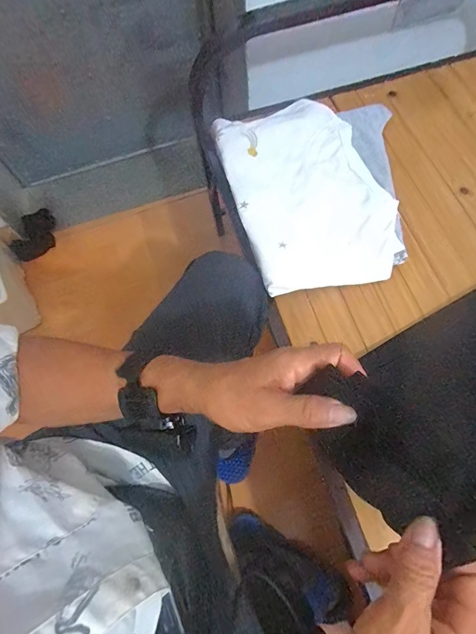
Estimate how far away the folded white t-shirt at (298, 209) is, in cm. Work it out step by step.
Edge pixels: (299, 99), (360, 284)
Actual span: about 32.6 cm
Apparent span = sqrt((360 - 299)^2 + (284 - 99)^2) = 195 px
Focal length: about 350 px
Depth = focal length * actual span / apparent span = 350 * 32.6 / 195 = 58.5 cm
